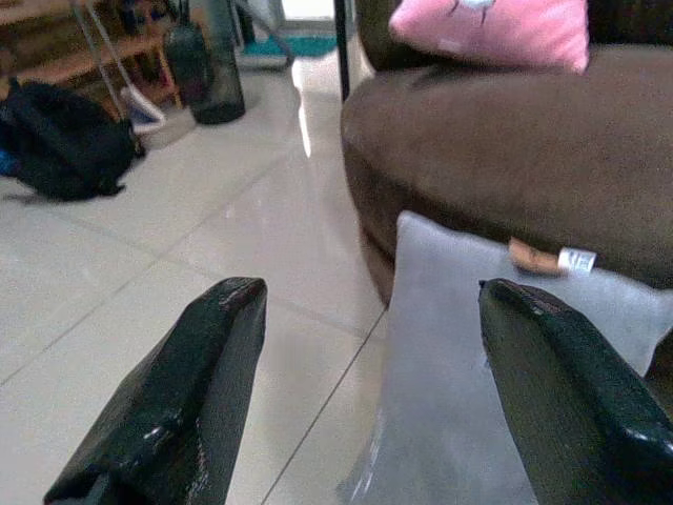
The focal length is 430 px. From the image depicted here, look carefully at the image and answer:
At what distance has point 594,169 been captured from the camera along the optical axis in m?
0.428

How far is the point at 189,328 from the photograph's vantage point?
72 mm

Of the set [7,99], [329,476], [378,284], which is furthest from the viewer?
[7,99]

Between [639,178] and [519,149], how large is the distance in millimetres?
115

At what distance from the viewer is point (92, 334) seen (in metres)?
0.867

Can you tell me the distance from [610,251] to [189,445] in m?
0.445

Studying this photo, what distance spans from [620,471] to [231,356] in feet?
0.195

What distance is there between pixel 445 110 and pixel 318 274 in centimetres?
47.7

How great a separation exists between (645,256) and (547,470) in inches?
16.00

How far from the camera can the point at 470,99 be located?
547 millimetres

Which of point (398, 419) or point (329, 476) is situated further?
point (329, 476)

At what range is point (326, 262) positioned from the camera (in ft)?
3.107

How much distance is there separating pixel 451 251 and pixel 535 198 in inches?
3.95

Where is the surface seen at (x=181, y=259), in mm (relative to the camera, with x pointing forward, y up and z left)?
(1010, -18, 378)

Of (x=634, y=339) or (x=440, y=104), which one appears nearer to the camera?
(x=634, y=339)

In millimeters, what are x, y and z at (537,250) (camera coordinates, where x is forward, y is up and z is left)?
(437, 1, -200)

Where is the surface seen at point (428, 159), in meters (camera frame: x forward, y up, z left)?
(0.506, 0.109, -0.103)

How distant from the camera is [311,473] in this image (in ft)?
2.049

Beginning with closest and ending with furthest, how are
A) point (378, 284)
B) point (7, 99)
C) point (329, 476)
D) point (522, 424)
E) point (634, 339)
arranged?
point (522, 424) → point (634, 339) → point (329, 476) → point (378, 284) → point (7, 99)

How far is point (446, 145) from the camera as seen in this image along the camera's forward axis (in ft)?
1.656

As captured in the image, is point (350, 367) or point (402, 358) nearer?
point (402, 358)

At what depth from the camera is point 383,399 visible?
506 mm

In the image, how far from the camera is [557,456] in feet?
0.229
